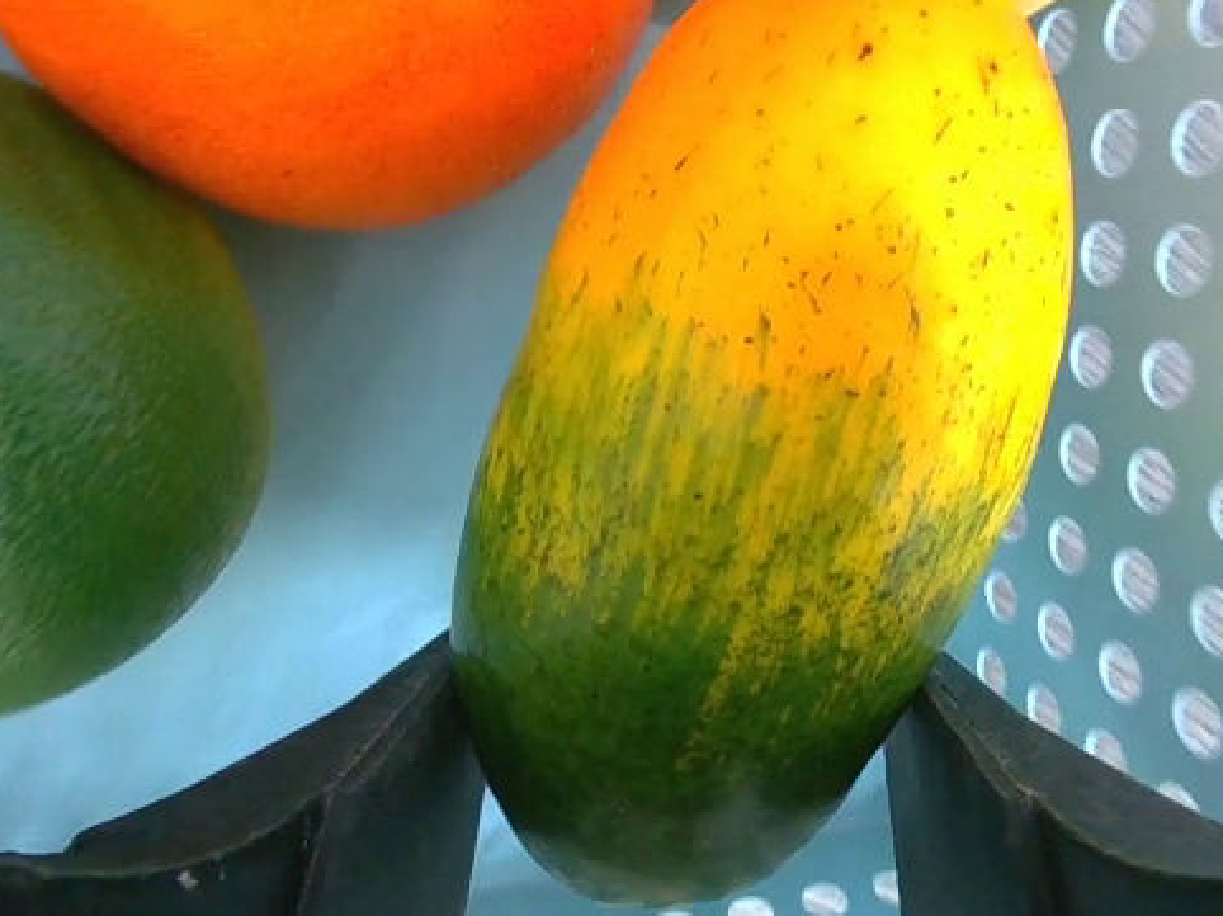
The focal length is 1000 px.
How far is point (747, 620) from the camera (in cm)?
9.4
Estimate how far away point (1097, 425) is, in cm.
14.0
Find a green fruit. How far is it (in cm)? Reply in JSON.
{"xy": [74, 407], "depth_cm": 9.6}
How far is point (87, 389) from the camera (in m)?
0.10
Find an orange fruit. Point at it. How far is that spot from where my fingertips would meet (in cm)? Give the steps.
Where the fingertips would meet: at (679, 653), depth: about 14.9 cm
Orange fruit: at (318, 77), depth: about 8.7 cm
Forward = object depth - fingertip depth = 8.7 - 14.9 = -6.2 cm
Right of the fingertips: about -3.1 cm
Down from the fingertips: about -5.8 cm
Total distance = sqrt(forward^2 + right^2 + down^2) = sqrt((-6.2)^2 + (-3.1)^2 + (-5.8)^2) = 9.0 cm
